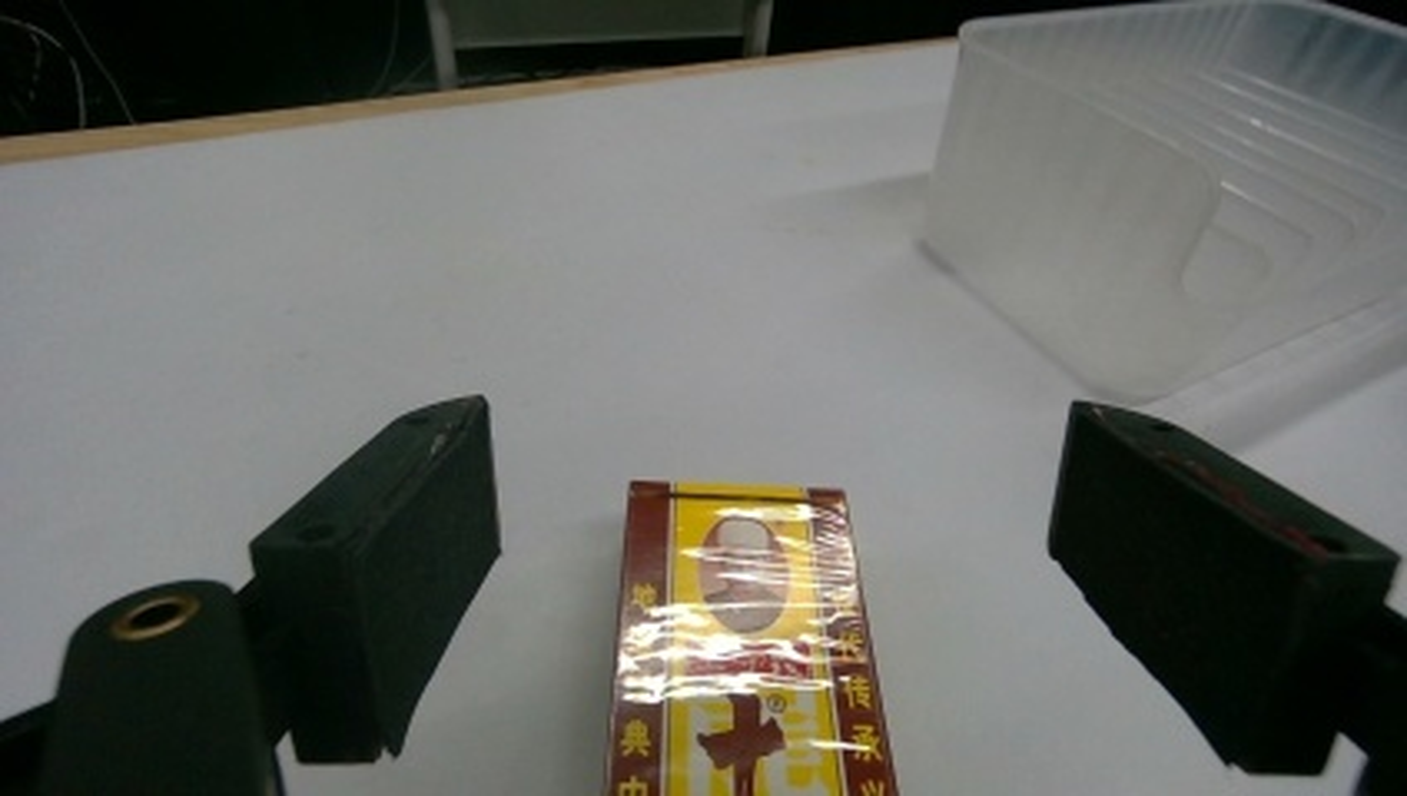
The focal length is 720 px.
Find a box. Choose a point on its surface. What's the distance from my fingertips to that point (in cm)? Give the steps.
Where the fingertips would meet: pixel (765, 446), depth ≈ 11.4 cm
Box: pixel (754, 651), depth ≈ 16.4 cm
Ahead = object depth - fingertip depth = 16.4 - 11.4 = 5.0 cm
Right of the fingertips ≈ 0.2 cm
Down from the fingertips ≈ 5.0 cm
Distance = √(ahead² + right² + down²) = √(5.0² + 0.2² + 5.0²) = 7.1 cm
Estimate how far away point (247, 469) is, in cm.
21.7
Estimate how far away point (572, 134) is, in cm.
38.7
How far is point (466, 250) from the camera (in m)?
0.304
